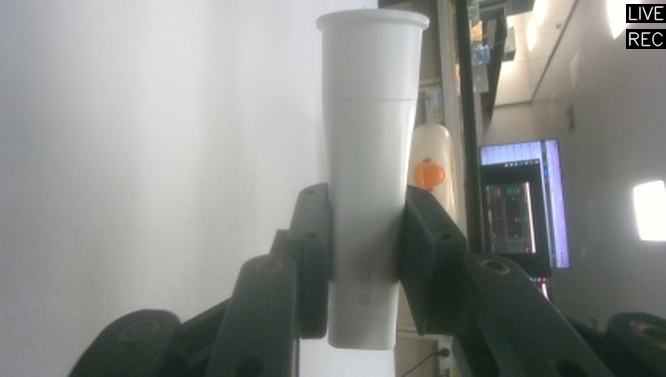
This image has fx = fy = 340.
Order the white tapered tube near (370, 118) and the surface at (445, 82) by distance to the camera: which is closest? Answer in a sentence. Weighing the white tapered tube near (370, 118) against the surface at (445, 82) for camera distance, the nearer is the white tapered tube near (370, 118).
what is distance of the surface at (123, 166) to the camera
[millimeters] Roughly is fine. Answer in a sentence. In this image, the depth of the surface at (123, 166) is roughly 121 millimetres.
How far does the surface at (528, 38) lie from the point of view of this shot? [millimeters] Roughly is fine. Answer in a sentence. The surface at (528, 38) appears at a camera distance of 4349 millimetres.
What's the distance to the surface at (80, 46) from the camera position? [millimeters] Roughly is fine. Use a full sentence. The distance from the camera to the surface at (80, 46) comes out to 110 millimetres.
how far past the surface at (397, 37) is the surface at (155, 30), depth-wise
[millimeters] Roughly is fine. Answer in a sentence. Relative to the surface at (397, 37), the surface at (155, 30) is further back by 63 millimetres.
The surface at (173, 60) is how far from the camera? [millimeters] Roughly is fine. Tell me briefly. The depth of the surface at (173, 60) is 146 millimetres.
